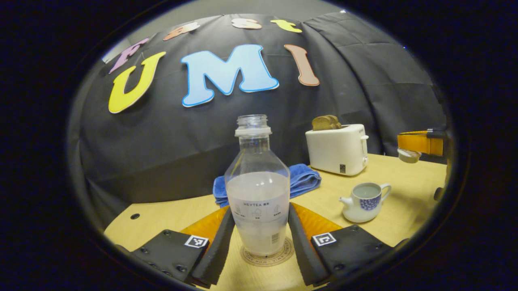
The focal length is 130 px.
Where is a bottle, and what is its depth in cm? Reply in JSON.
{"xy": [257, 173], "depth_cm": 9.9}
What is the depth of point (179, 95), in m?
0.370
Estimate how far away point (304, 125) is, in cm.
48.6
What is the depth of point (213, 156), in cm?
41.1
